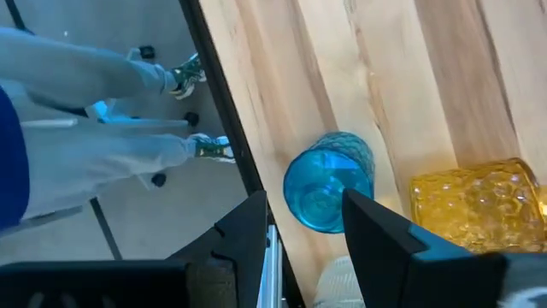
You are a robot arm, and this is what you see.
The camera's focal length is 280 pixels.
<question>To guard the fallen blue vase near column 326, row 181 against a sideways collision with the yellow vase near column 479, row 210, on which side of the fallen blue vase near column 326, row 181 should a bumper go, left or right?</question>
<answer>Right</answer>
<question>To bring the yellow vase near column 479, row 210 into the middle of the view after focusing on the fallen blue vase near column 326, row 181, should I tell the operator to pan right or left?</question>
<answer>Right</answer>
